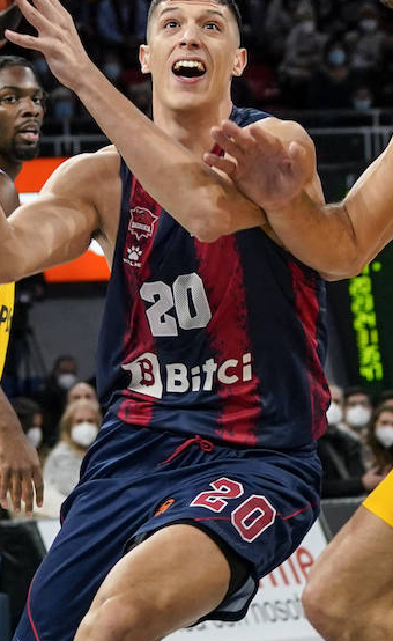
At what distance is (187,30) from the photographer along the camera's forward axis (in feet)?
15.9

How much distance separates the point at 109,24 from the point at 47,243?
46.1 ft

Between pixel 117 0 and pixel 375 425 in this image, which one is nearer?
pixel 375 425

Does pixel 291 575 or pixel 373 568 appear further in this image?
pixel 291 575

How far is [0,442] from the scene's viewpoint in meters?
5.28

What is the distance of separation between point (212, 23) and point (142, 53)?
30 centimetres

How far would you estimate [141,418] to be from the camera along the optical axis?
4.75 m

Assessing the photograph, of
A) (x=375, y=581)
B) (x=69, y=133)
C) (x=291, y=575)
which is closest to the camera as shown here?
(x=375, y=581)

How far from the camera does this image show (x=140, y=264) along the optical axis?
483cm

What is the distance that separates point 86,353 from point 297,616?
3246mm

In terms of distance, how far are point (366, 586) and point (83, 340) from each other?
468 inches

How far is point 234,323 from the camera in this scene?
4.75m

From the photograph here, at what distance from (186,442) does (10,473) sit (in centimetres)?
74

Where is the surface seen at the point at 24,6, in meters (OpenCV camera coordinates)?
(-0.39, -0.72, 4.52)

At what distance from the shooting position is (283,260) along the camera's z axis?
190 inches

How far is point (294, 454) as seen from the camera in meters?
4.77

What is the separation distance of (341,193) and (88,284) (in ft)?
8.10

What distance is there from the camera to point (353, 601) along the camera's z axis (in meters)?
4.16

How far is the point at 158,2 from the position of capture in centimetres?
492

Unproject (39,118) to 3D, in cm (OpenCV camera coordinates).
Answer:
(-50, -64, 635)

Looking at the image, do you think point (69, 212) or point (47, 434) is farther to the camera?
point (47, 434)

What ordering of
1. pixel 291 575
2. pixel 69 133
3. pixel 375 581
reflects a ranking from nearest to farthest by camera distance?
1. pixel 375 581
2. pixel 291 575
3. pixel 69 133

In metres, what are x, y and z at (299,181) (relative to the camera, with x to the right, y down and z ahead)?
(0.23, -0.31, 4.50)
